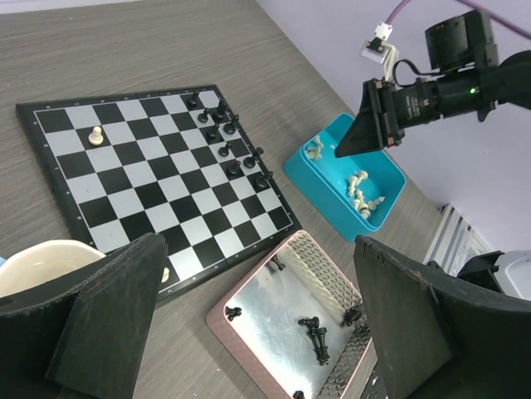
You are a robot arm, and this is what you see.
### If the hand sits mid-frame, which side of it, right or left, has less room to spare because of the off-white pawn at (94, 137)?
Left

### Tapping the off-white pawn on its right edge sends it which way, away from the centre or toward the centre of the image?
Away from the centre

